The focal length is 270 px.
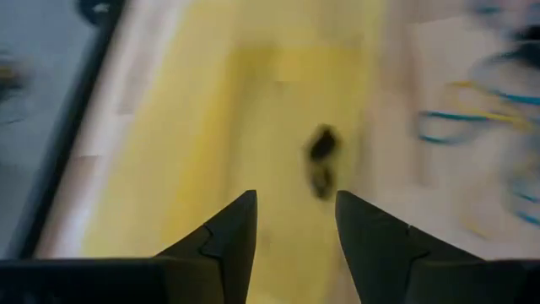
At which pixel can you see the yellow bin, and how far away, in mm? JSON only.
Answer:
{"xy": [212, 135], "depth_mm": 285}

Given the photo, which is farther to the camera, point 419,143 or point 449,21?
point 449,21

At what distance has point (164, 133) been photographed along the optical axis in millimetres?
307

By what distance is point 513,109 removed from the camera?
0.199 m

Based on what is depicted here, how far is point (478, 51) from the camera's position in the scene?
0.731 feet

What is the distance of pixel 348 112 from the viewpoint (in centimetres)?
24.2

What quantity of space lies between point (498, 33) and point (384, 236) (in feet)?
0.823

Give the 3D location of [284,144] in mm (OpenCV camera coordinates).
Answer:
(11, -9, 253)

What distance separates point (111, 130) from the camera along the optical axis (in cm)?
34.1

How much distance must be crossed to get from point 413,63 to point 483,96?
6.0 cm

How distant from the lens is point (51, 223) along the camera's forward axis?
319 mm

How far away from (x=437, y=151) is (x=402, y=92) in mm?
59

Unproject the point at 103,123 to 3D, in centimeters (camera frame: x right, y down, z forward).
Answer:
(-21.9, -4.0, 35.2)

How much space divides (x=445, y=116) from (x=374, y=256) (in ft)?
0.608

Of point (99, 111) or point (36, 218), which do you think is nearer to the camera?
point (36, 218)

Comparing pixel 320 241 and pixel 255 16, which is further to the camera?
pixel 255 16

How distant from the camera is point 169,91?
33.1 cm

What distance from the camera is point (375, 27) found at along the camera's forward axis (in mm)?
265
